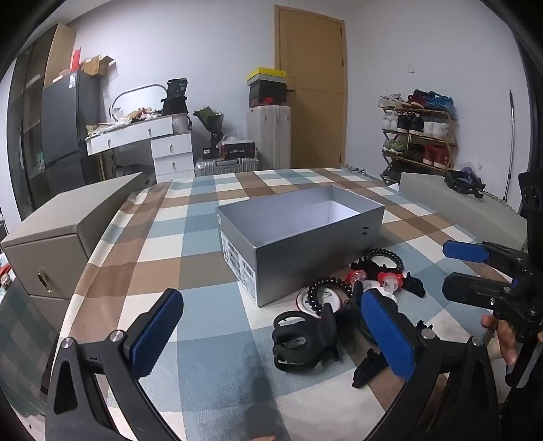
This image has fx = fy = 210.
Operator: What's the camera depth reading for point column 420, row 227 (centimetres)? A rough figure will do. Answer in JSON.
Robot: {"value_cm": 32}
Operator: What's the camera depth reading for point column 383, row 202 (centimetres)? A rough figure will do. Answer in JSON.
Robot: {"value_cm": 43}
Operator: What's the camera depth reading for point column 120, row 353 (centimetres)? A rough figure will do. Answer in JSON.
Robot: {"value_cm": 5}
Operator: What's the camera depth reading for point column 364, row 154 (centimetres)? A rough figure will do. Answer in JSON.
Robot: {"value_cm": 210}
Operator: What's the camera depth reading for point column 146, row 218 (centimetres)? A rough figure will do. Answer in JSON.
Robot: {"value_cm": 35}
